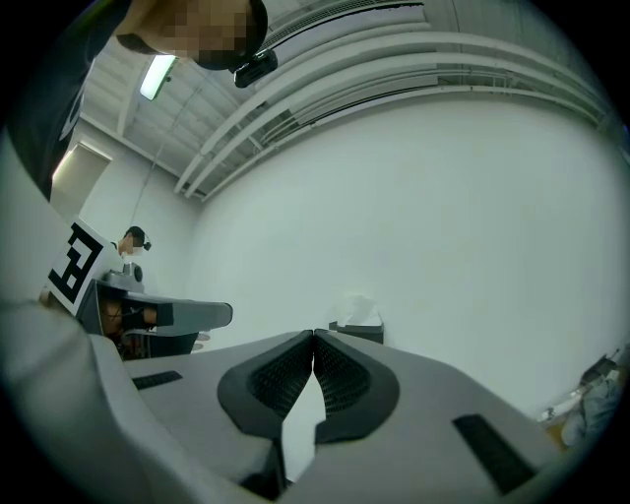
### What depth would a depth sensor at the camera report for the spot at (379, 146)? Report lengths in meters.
0.719 m

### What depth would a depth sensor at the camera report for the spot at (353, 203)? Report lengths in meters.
0.676 m

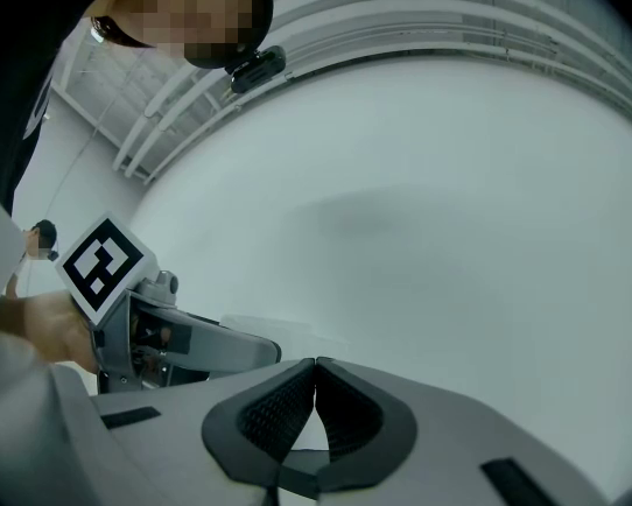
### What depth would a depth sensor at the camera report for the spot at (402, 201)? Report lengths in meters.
0.227 m

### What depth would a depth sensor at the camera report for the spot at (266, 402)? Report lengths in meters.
0.057 m

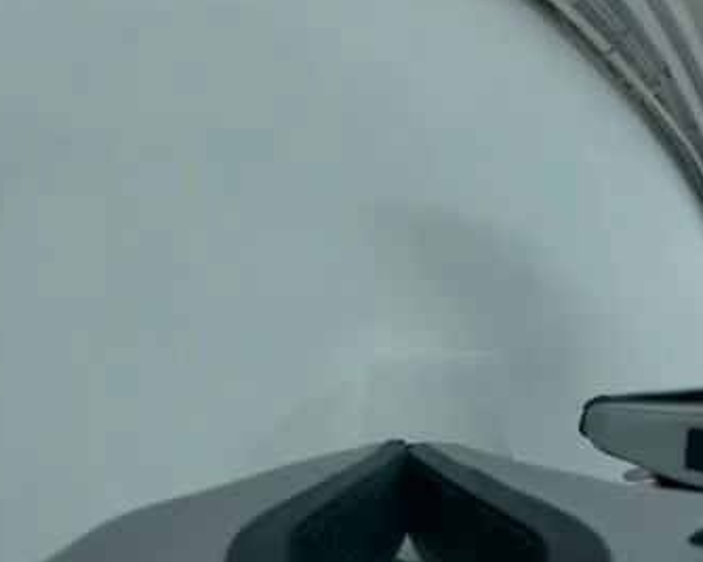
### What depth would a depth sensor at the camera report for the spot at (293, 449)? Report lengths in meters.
0.186 m

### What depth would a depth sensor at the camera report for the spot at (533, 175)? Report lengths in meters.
0.383 m

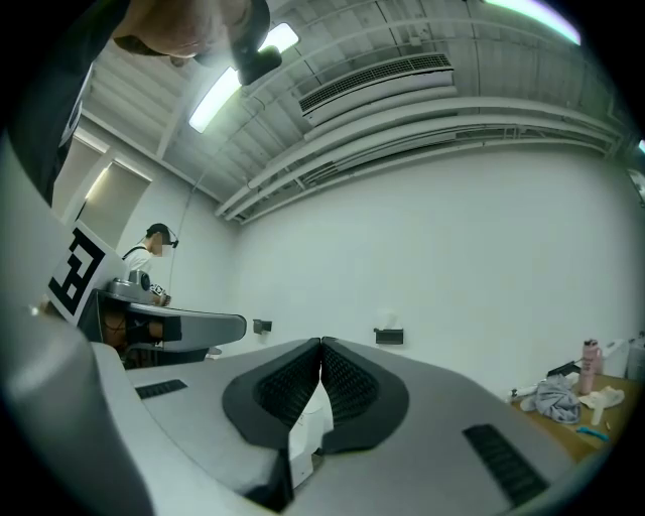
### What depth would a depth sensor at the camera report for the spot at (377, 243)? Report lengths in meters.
1.105 m

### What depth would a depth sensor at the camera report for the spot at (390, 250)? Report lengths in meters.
1.036 m

